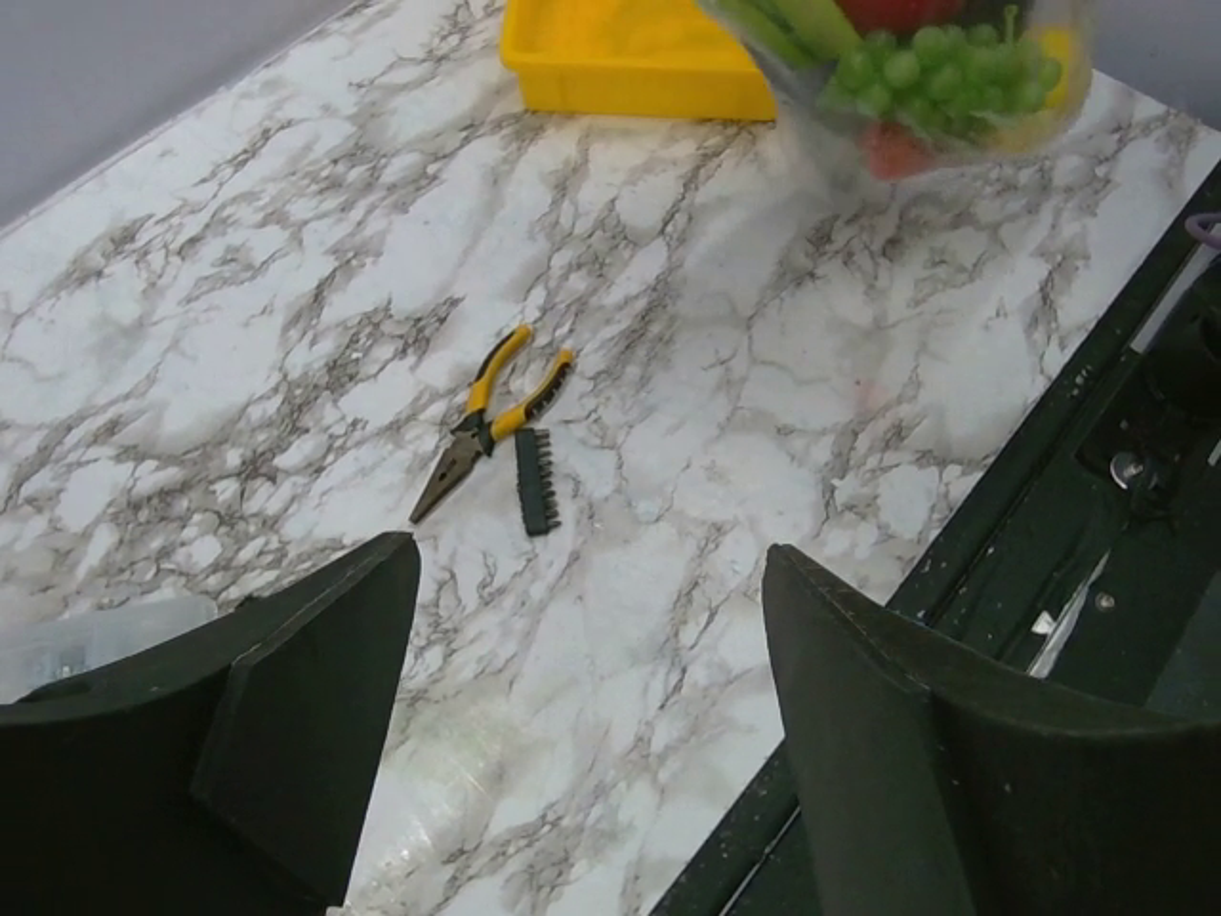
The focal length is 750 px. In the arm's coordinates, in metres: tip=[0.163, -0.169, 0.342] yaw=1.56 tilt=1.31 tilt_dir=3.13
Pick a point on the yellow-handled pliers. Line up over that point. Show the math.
Yellow-handled pliers: pixel (477, 437)
Spot straight below the gripper: (607, 729)
Error right in the image ≈ -0.089 m
Error up in the image ≈ 0.189 m
Image right, in the arm's axes = (cos(yaw), sin(yaw)) = (cos(1.56), sin(1.56)) = (0.011, 1.000)
Image up, in the arm's axes = (-sin(yaw), cos(yaw)) = (-1.000, 0.011)
Move = error right × image right + error up × image up = -0.089 × (0.011, 1.000) + 0.189 × (-1.000, 0.011) = (-0.190, -0.087) m
New position = tip + move = (0.163, -0.169) + (-0.190, -0.087) = (-0.027, -0.256) m
Distance to move = √((-0.190)² + (-0.087)²) = 0.209 m
Lined up to begin with (within 0.02 m)? 0.209 ≥ 0.02, so no
